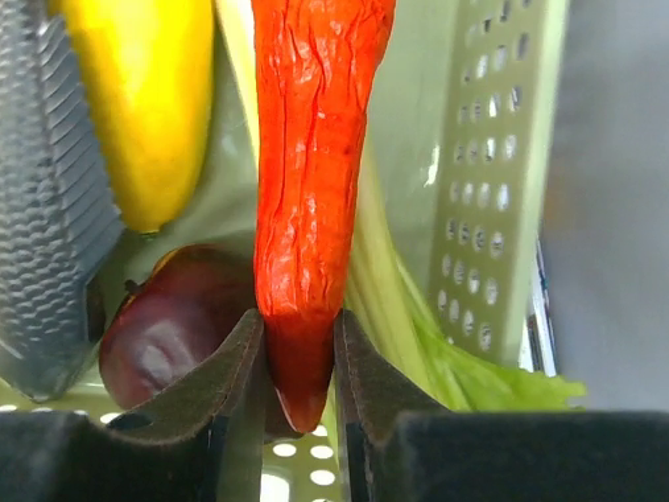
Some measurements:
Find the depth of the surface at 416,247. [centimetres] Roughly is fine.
In camera coordinates, the surface at 416,247 has a depth of 23 cm.
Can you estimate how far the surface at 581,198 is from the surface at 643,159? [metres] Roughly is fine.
The distance of the surface at 643,159 from the surface at 581,198 is about 0.04 m.
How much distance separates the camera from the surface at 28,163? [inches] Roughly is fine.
Measured from the camera, the surface at 28,163 is 6 in away.
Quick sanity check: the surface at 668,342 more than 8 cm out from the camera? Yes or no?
yes
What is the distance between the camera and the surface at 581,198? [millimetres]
The surface at 581,198 appears at a camera distance of 215 mm.
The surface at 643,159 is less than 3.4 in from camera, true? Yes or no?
no
